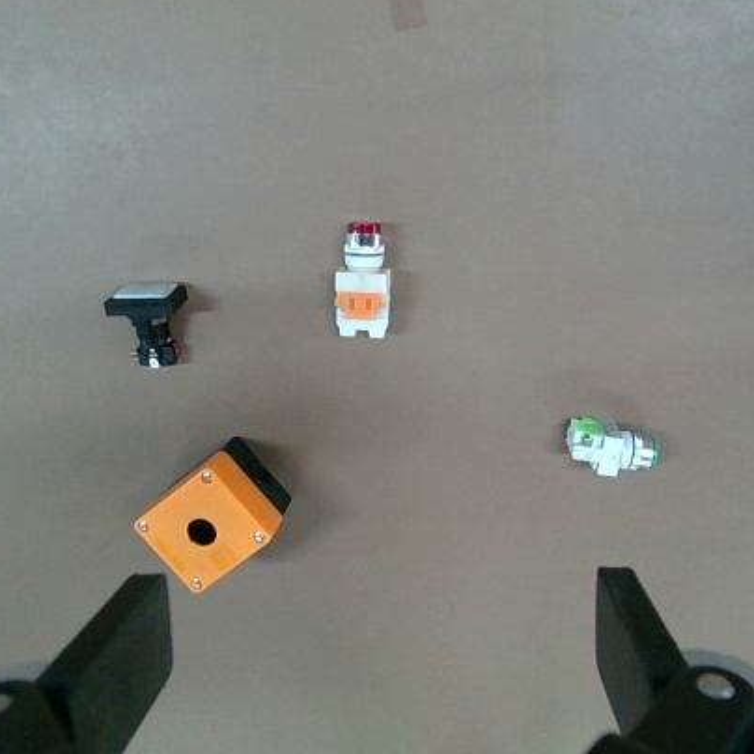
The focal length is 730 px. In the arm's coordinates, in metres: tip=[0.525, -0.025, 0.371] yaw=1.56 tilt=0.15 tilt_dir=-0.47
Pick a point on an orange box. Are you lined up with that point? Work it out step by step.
Orange box: pixel (223, 512)
Going straight down, the gripper lands at: (453, 282)
Gap right in the image ≈ -0.164 m
Gap up in the image ≈ -0.153 m
Image right, in the arm's axes = (cos(yaw), sin(yaw)) = (cos(1.56), sin(1.56)) = (0.011, 1.000)
Image up, in the arm's axes = (-sin(yaw), cos(yaw)) = (-1.000, 0.011)
Move = gap right * image right + gap up * image up = -0.164 * (0.011, 1.000) + (-0.153) * (-1.000, 0.011) = (0.151, -0.166) m
Target = tip + move = (0.525, -0.025) + (0.151, -0.166) = (0.676, -0.191) m
Distance to move = sqrt(0.151^2 + (-0.166)^2) = 0.224 m
Lined up (within 0.02 m)? 0.224 >= 0.02, so no
